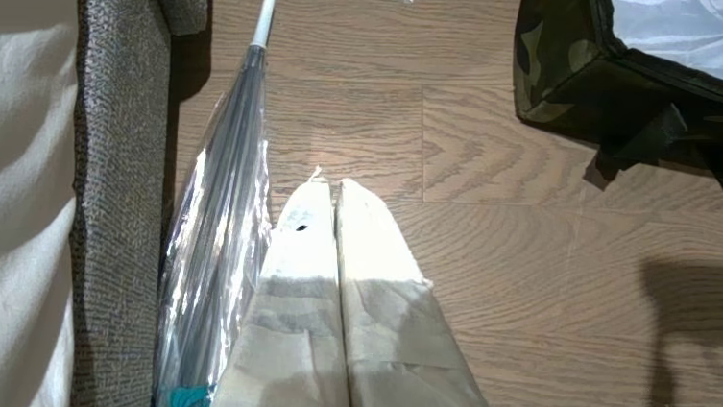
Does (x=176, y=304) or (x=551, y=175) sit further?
(x=551, y=175)

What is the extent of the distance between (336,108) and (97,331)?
0.42m

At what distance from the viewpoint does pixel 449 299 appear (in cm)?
68.4

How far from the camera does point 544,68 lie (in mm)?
676

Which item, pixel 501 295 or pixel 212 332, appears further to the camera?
pixel 501 295

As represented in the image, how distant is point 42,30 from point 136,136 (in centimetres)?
16.7

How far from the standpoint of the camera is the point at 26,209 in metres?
0.26

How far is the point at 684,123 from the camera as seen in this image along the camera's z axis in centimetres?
60.2

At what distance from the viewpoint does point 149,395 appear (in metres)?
0.50

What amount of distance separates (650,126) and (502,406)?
317mm

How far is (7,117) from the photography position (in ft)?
0.78

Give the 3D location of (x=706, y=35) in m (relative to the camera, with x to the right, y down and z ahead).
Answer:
(0.386, -0.189, 0.775)

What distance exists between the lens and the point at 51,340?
0.28 m

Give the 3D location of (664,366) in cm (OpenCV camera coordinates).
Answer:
(31.5, 17.3, 69.7)

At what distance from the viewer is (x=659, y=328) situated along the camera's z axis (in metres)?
0.70

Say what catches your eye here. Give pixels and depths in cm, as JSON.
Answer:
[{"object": "sofa", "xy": [118, 212], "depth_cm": 39.2}]

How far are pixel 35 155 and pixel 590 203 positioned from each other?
605mm

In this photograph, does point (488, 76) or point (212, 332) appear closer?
point (212, 332)
